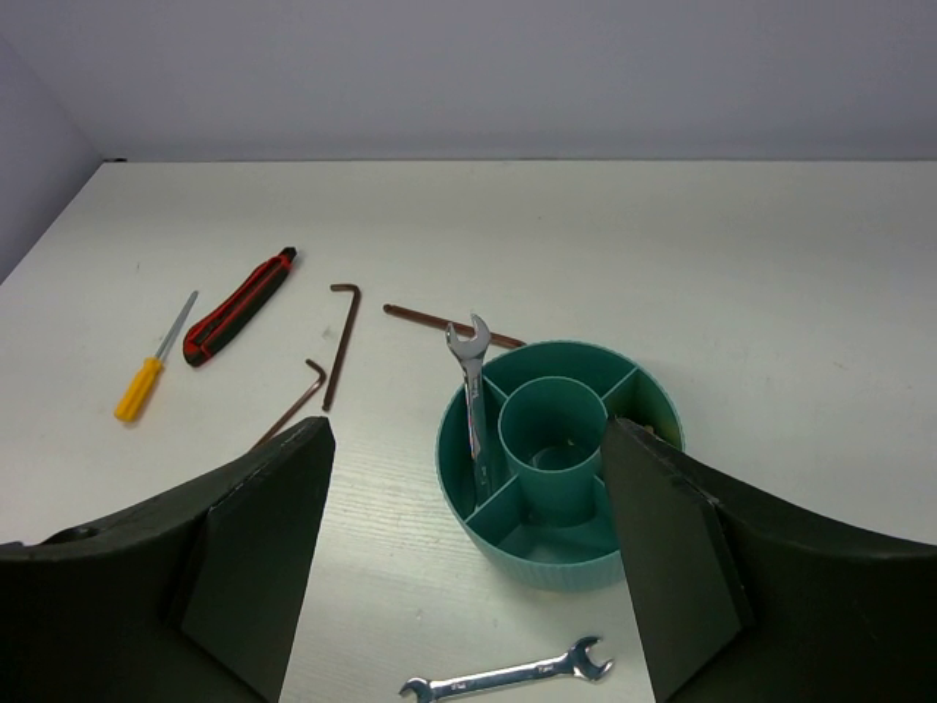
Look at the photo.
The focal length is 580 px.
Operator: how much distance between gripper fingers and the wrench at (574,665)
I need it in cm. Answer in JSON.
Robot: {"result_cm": 27.9}
